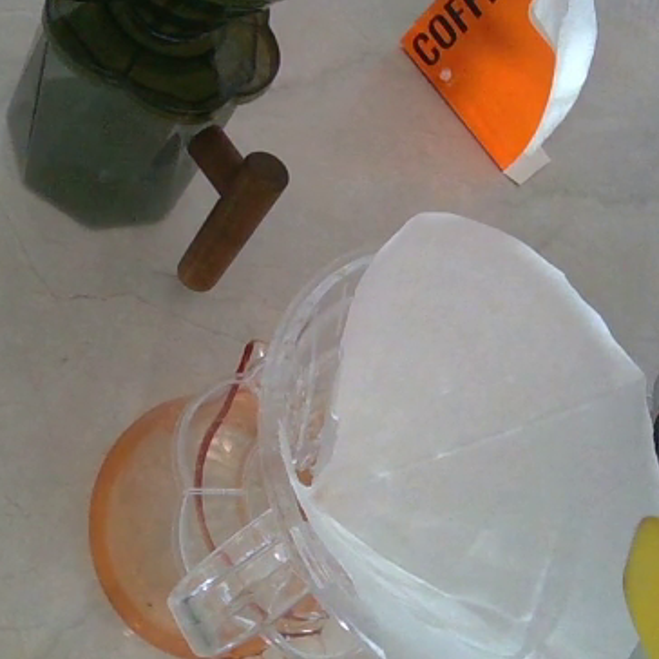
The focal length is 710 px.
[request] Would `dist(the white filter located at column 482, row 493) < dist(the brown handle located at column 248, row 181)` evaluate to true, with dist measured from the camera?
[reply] yes
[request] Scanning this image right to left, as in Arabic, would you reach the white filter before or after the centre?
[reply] before
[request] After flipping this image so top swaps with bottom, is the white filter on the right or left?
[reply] right
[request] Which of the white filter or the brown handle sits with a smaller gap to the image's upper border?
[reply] the brown handle
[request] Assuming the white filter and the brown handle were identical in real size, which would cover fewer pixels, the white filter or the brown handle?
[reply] the brown handle
